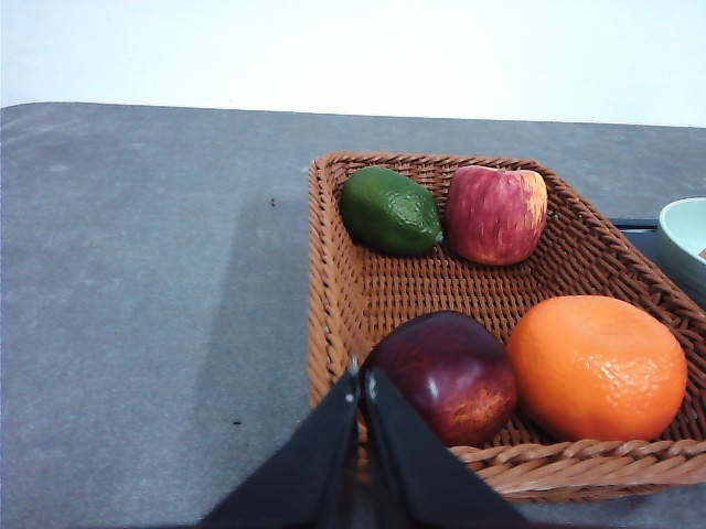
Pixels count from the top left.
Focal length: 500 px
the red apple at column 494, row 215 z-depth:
33.5 cm
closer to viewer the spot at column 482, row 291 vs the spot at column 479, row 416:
the spot at column 479, row 416
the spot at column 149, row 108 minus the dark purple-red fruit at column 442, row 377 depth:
47.6 cm
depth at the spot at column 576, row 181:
56.1 cm
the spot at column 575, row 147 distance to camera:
66.4 cm
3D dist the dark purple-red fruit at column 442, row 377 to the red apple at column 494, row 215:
16.6 cm
